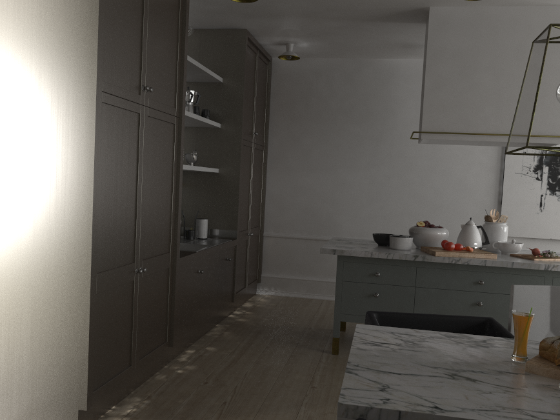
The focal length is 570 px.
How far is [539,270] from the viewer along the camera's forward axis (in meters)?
3.57

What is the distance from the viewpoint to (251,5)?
4.07 m

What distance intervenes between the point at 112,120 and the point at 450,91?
92.4 inches

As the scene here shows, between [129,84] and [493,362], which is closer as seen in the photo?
[493,362]

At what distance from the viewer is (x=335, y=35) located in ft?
15.6

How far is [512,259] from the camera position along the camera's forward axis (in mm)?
3621

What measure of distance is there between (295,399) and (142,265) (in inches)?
42.0

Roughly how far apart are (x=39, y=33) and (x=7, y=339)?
1328 millimetres

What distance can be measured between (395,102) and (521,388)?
4.20 meters

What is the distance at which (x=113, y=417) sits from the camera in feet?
8.73

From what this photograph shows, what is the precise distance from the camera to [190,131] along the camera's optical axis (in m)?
4.81

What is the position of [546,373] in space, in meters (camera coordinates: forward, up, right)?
(1.74, -0.50, 0.81)

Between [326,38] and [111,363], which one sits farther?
[326,38]

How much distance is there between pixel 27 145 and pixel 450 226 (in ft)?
13.3

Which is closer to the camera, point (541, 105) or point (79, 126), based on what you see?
point (79, 126)

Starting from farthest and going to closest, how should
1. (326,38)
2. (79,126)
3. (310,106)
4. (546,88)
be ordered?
(310,106), (326,38), (546,88), (79,126)

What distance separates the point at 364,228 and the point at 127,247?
126 inches

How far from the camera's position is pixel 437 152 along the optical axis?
546cm

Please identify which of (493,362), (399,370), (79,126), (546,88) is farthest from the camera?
(546,88)

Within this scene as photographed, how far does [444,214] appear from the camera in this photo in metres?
5.46

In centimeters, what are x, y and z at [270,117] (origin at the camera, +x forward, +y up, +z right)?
(574, 93, -10)

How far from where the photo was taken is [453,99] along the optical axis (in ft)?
12.8

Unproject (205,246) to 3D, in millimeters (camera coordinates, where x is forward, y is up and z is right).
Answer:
(4240, -273, -553)
